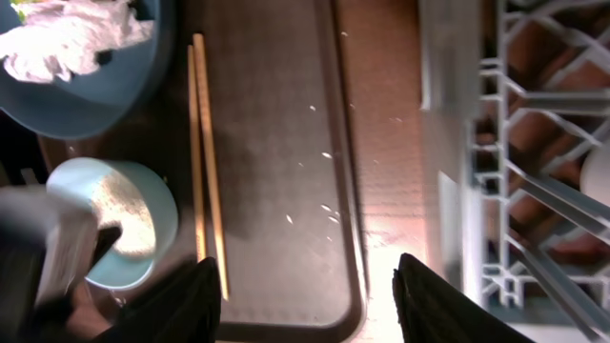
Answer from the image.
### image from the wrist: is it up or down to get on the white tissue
up

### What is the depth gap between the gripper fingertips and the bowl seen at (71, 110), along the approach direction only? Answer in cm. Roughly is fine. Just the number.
20

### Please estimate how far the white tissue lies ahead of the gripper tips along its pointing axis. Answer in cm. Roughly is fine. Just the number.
19

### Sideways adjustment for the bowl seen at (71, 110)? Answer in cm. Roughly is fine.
21 left

